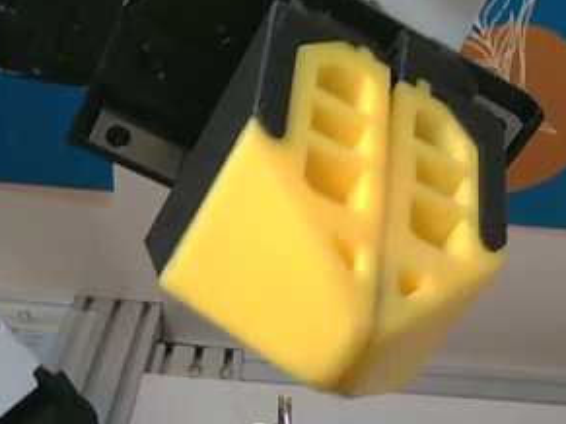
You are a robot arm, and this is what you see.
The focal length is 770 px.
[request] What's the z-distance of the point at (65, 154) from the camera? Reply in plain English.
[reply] 70.9 cm from the camera.
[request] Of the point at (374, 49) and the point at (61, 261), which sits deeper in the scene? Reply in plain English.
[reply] The point at (61, 261) is the more distant one.
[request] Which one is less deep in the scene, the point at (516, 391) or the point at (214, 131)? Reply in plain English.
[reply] The point at (214, 131) is closer.
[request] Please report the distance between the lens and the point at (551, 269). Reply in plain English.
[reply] Close to 75.5 cm.
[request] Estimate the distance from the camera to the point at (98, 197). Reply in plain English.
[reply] Depth: 72.9 cm.
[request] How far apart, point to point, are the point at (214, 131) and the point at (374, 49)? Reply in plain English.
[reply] It's about 3.9 cm.
